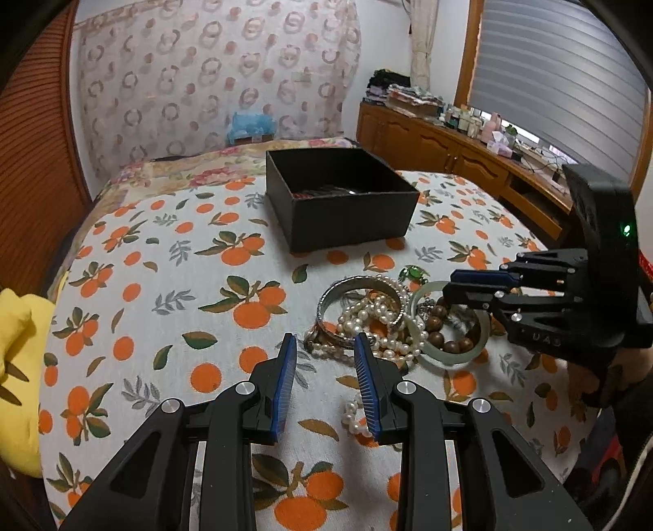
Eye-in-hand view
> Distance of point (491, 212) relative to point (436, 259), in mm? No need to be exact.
227
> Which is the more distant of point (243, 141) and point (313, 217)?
point (243, 141)
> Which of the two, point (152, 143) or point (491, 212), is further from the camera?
point (152, 143)
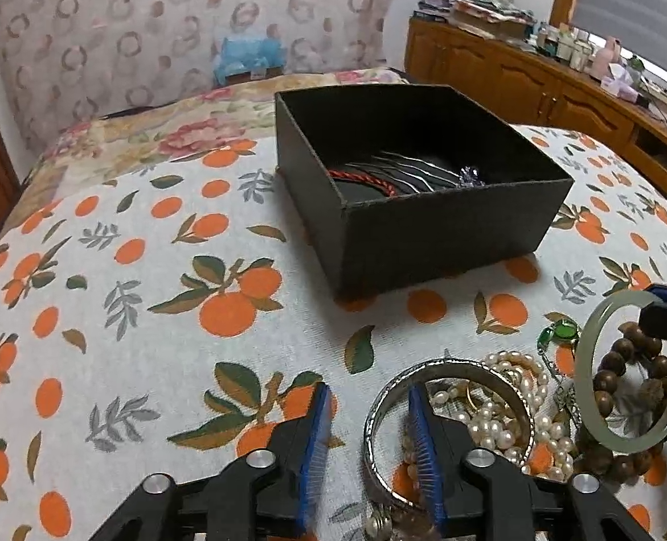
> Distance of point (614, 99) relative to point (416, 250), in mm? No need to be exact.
1359
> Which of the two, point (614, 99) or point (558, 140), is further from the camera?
point (614, 99)
